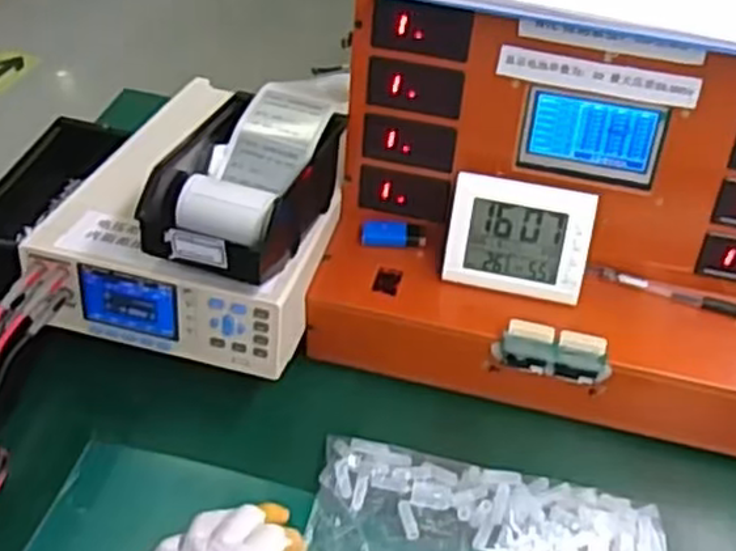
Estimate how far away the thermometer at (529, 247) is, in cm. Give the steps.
Edge pixels: (448, 225), (589, 251)
Real size ≈ 11.5 cm
Apparent size = √((589 − 448)² + (251 − 225)²) = 143 px
Focal length ≈ 850 px
Depth = focal length × real size ÷ apparent size = 850 × 11.5 ÷ 143 = 68.4 cm
